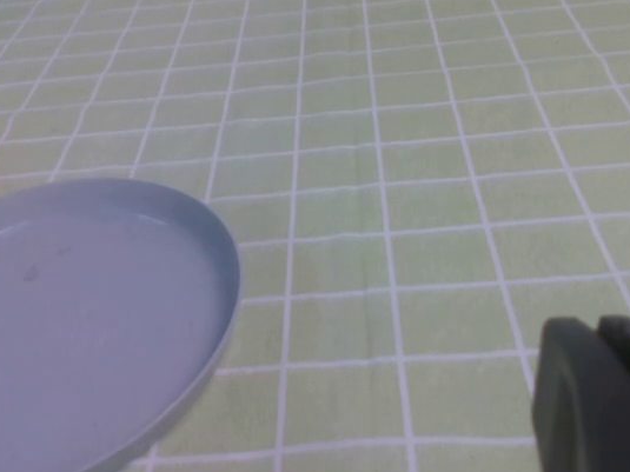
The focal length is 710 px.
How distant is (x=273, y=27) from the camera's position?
581 mm

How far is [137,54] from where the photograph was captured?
0.57 meters

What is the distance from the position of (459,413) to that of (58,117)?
35.9 centimetres

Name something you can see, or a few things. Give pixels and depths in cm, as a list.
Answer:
- grey-blue plate (71, 331): 33.5 cm

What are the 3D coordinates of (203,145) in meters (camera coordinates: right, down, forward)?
(-0.071, -0.058, 0.457)

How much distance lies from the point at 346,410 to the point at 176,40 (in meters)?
0.39

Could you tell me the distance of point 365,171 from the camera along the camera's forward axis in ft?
1.36

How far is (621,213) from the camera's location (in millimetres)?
366

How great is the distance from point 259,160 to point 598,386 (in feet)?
1.18

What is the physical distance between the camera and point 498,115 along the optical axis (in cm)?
44.7

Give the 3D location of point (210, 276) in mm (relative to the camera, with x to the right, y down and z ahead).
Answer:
(-52, 20, 354)

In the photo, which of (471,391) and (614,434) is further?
(471,391)

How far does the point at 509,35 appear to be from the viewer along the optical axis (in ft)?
1.73

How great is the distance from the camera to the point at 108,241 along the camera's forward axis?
38.2cm

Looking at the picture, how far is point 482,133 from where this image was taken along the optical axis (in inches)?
17.08

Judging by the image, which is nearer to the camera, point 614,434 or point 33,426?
point 614,434

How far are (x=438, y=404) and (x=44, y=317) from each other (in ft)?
0.62

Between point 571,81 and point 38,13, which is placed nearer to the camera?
point 571,81
